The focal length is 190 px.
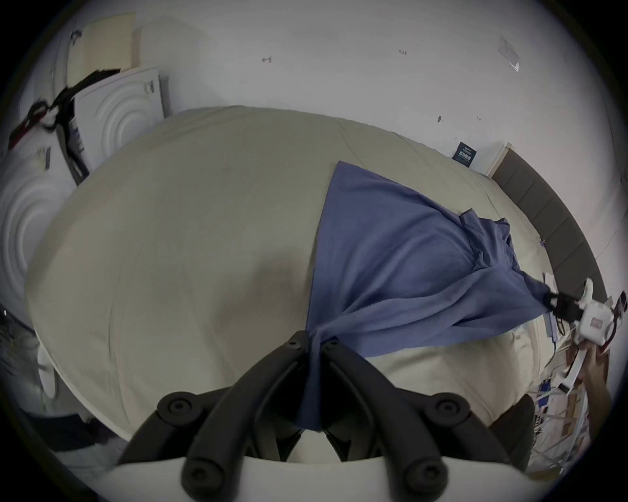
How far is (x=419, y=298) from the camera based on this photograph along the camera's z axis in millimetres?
194

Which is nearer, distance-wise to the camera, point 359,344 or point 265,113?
point 359,344

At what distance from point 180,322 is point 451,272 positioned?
14.67 inches

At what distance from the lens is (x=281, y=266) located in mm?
217

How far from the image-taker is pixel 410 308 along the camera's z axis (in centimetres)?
18.5

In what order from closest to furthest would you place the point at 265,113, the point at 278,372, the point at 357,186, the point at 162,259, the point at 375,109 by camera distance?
1. the point at 278,372
2. the point at 162,259
3. the point at 357,186
4. the point at 265,113
5. the point at 375,109

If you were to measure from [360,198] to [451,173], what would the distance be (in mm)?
597

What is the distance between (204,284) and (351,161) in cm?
40.2

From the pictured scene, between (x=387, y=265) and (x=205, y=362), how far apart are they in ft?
0.765

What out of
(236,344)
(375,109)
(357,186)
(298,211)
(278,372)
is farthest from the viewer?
(375,109)

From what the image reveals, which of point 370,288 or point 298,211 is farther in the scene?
point 298,211

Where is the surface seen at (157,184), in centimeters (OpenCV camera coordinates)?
(-30.9, -13.3, 26.5)

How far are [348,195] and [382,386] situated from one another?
0.960ft

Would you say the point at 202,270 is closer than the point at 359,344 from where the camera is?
No

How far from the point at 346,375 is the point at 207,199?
0.987ft

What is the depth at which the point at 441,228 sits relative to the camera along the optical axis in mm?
295

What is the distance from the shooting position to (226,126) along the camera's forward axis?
1.524 ft

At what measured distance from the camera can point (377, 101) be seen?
0.723m

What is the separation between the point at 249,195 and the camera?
0.910 feet

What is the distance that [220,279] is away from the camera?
0.193 meters

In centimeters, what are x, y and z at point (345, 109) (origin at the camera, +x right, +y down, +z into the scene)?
(16.5, -74.3, 77.7)

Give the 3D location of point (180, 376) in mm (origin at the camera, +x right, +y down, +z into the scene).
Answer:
(-133, 123, 125)

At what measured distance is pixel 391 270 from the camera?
220mm
